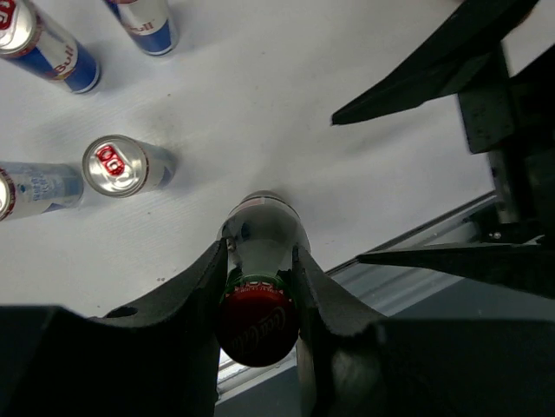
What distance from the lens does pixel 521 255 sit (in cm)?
13.8

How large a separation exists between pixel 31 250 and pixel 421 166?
19.57 inches

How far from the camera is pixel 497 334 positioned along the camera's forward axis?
3.5cm

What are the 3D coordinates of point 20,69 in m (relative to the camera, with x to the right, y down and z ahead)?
(-0.287, -0.158, 0.377)

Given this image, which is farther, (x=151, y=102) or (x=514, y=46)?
(x=514, y=46)

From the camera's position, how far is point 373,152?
1.438 feet

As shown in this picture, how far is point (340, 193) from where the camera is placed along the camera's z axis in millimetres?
439

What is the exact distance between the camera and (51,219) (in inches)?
15.68

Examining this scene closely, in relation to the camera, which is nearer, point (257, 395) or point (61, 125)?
point (257, 395)

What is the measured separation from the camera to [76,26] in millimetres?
379

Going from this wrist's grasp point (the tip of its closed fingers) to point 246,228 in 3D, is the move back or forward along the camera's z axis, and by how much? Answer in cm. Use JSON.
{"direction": "forward", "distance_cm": 2.8}

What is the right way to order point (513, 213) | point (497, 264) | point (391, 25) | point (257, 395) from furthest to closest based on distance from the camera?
point (391, 25) > point (513, 213) > point (497, 264) > point (257, 395)

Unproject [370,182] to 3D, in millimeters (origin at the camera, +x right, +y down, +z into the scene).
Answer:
(123, -37, 442)

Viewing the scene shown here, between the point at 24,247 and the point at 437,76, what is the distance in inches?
17.96

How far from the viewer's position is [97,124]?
0.393 m

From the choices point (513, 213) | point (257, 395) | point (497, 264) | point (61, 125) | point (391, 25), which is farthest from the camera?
point (391, 25)

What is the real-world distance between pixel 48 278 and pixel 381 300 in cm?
42.2

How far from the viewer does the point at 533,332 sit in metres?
0.036

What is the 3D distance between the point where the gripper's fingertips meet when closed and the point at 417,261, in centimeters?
8.4

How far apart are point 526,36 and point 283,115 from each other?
1.135ft

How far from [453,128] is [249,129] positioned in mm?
270

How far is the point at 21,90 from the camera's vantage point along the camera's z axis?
379 millimetres

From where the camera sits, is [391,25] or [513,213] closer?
[513,213]

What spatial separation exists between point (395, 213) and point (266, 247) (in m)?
0.345

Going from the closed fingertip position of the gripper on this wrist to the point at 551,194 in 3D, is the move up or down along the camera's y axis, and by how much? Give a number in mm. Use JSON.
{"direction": "up", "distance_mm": 25}

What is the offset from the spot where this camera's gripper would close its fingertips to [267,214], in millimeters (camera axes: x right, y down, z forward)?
(1, -16, 42)

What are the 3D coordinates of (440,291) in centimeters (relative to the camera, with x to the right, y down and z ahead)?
(23.2, 11.4, 47.8)
